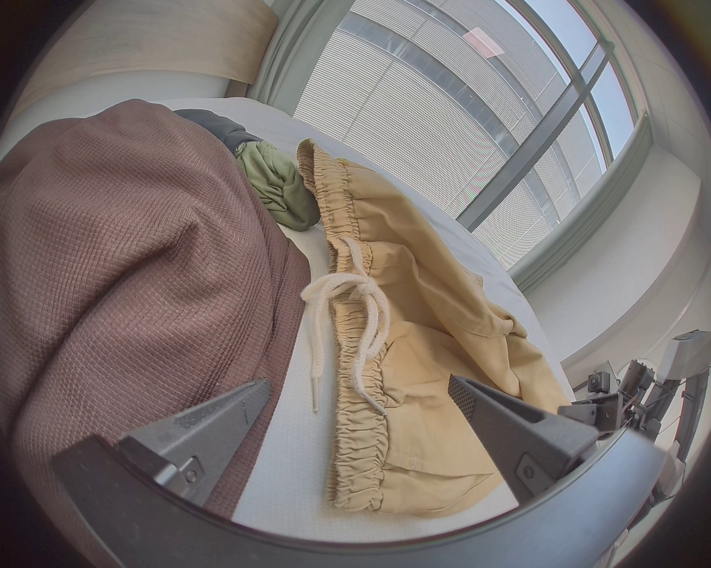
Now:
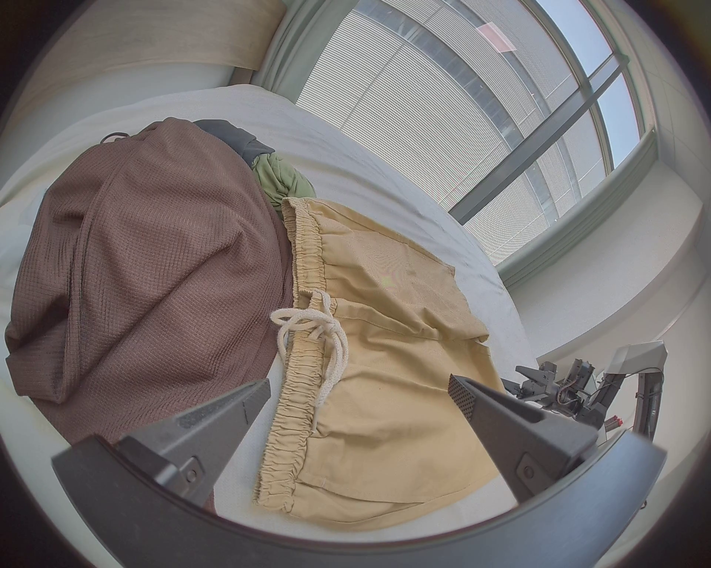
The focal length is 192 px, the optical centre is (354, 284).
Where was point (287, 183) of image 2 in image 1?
[282, 173]
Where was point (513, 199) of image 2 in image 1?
[516, 204]
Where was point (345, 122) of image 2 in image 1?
[344, 138]
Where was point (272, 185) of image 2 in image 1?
[262, 175]
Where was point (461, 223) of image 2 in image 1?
[469, 230]
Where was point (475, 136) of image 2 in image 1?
[474, 143]
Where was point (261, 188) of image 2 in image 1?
[247, 179]
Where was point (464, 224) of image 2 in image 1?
[471, 232]
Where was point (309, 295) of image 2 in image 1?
moved
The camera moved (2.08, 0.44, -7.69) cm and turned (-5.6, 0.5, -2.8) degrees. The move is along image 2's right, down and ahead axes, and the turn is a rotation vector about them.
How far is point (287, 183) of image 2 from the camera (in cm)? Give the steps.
Match in image 1: (282, 173)
Lens distortion: too large to triangulate
Depth ≈ 24.2 cm
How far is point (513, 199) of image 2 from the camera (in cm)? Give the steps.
Match in image 1: (516, 204)
Lens distortion: too large to triangulate
Depth ≈ 116.1 cm
